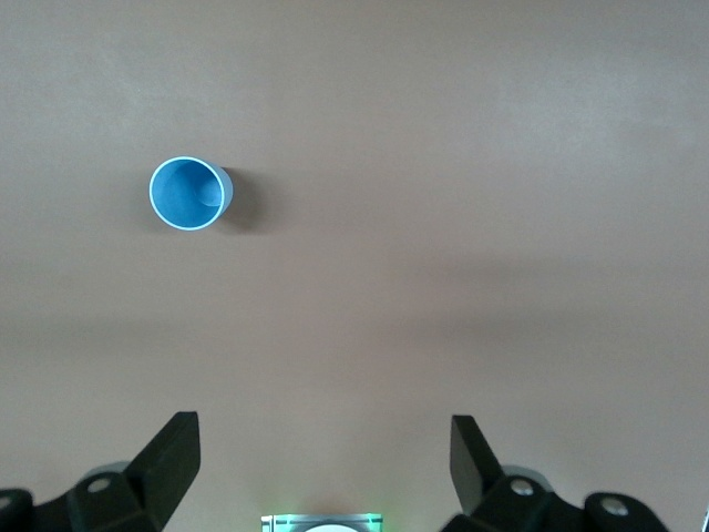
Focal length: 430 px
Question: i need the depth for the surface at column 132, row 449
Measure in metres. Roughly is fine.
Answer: 0.64 m

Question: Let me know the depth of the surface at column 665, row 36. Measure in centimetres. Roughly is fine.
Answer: 54 cm

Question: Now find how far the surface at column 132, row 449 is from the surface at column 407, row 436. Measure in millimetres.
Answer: 418 mm

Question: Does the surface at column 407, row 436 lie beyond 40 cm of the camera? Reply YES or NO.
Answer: YES

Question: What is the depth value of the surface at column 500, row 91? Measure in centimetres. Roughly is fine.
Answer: 55 cm

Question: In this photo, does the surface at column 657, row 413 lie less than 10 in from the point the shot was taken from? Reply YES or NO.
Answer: NO

